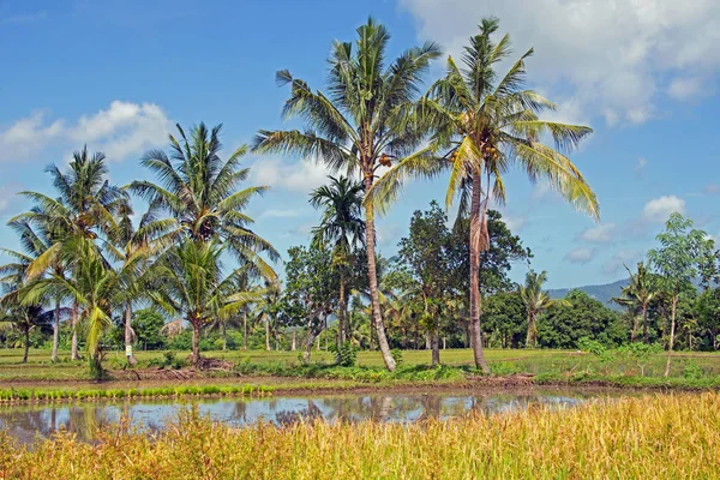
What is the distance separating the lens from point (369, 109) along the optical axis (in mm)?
21578

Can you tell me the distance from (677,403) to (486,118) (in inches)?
500

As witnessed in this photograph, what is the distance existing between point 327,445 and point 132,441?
6.01 ft

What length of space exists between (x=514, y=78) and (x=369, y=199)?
5.91m

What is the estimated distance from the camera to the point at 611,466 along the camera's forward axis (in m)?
6.28

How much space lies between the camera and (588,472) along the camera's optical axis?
588 centimetres

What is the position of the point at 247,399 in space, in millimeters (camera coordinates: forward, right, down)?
(16578, -2902, 4113)

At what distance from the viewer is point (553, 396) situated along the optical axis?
16469 millimetres

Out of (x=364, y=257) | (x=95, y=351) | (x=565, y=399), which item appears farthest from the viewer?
(x=364, y=257)

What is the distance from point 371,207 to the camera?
21422mm

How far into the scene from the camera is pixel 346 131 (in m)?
21.5

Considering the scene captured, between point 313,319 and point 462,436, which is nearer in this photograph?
point 462,436

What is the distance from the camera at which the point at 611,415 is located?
8.28 metres

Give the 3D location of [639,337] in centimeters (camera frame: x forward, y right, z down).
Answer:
(5016, 2183, 765)

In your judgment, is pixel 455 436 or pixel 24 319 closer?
pixel 455 436

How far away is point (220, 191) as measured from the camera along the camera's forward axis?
85.4ft

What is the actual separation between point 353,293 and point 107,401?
16520 mm

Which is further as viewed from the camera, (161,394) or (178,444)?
(161,394)

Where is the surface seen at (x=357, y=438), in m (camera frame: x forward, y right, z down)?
(6.88, -0.03, 2.13)

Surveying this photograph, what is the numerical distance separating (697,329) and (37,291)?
4151 cm

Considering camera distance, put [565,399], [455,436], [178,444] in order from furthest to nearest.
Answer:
[565,399]
[455,436]
[178,444]

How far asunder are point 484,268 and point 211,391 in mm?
11855

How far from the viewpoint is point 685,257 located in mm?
20312
